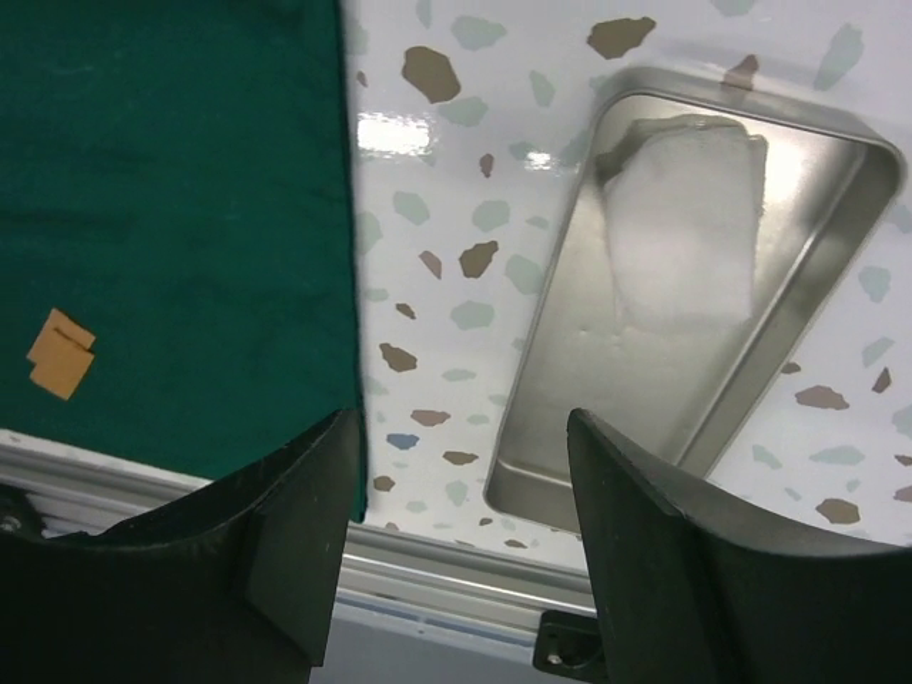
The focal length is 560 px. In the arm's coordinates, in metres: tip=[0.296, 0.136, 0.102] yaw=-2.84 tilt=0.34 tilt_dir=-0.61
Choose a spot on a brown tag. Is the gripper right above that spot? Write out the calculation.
Brown tag: at (64, 362)
Spot straight below the gripper: (514, 265)
Gap right in the image ≈ -0.259 m
Gap up in the image ≈ -0.090 m
Image right, in the arm's axes = (cos(yaw), sin(yaw)) = (cos(-2.84), sin(-2.84)) = (-0.955, -0.297)
Image up, in the arm's axes = (-sin(yaw), cos(yaw)) = (0.297, -0.955)
Move = gap right × image right + gap up × image up = -0.259 × (-0.955, -0.297) + (-0.090) × (0.297, -0.955) = (0.221, 0.163) m
Target = tip + move = (0.296, 0.136) + (0.221, 0.163) = (0.517, 0.299) m
Distance to move = √(0.221² + 0.163²) = 0.275 m
Lined up (within 0.02 m)? 0.275 ≥ 0.02, so no
